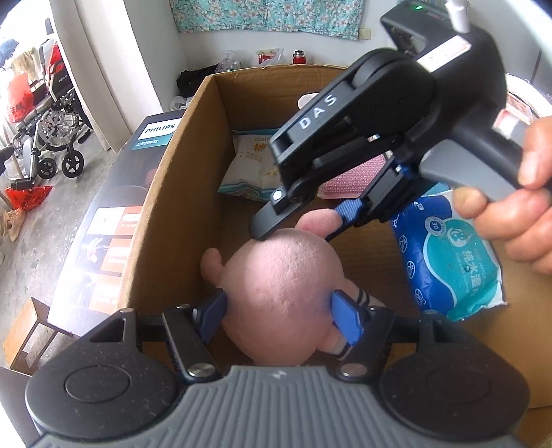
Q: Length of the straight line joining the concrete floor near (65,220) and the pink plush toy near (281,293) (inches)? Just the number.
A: 58.4
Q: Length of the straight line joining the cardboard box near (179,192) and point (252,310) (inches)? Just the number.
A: 4.2
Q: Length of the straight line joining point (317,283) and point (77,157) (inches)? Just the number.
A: 69.4
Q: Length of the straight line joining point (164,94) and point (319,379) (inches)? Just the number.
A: 63.7
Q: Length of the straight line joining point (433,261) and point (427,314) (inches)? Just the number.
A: 4.7
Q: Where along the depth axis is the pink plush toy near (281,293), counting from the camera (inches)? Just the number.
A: 5.2
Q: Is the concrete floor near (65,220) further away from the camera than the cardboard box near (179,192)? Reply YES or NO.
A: YES
